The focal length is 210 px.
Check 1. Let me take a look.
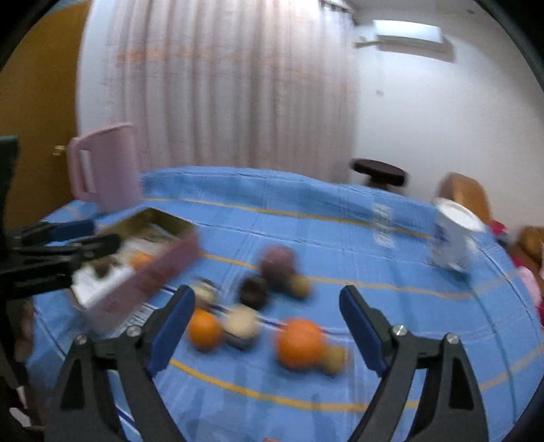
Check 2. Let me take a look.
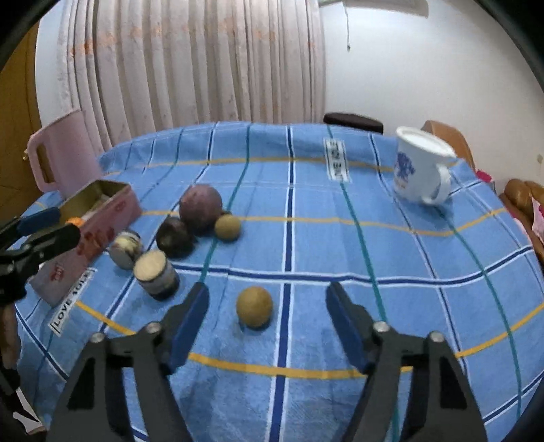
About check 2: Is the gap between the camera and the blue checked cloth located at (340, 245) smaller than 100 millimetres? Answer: No
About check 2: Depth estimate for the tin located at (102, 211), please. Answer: Roughly 198 millimetres
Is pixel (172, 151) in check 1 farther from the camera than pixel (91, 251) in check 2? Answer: Yes
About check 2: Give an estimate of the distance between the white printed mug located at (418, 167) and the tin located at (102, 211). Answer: Roughly 417 millimetres
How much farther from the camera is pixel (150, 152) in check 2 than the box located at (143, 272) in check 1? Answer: 197 millimetres
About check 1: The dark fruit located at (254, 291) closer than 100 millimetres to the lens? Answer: No
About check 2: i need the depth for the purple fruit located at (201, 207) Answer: Roughly 197 millimetres
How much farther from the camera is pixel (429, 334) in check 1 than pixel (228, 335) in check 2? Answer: 27 millimetres
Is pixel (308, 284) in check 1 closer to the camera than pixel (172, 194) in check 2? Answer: Yes
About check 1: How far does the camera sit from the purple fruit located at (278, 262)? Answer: Roughly 222 millimetres
